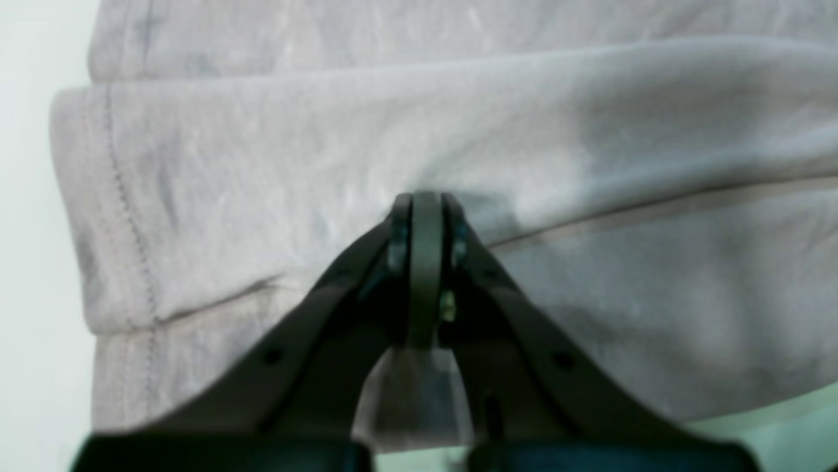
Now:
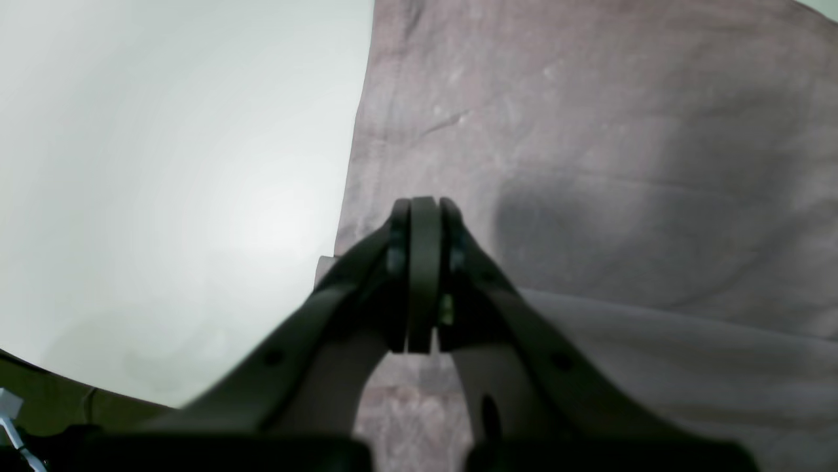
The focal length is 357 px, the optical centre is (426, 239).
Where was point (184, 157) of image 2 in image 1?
out of view
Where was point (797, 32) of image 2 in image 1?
out of view
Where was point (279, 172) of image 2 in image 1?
out of view
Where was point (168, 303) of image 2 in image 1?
out of view
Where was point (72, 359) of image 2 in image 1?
out of view
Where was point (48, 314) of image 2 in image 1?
out of view
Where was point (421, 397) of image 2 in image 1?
hidden
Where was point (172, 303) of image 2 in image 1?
out of view
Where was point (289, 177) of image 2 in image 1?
out of view
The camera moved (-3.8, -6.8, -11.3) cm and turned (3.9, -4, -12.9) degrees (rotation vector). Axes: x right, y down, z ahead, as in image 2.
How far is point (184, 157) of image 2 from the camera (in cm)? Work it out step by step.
In image 1: out of view, so can't triangulate
Depth by eye ≈ 20.3 cm
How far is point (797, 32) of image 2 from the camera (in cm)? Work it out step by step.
In image 1: out of view, so can't triangulate
Depth by eye ≈ 17.9 cm
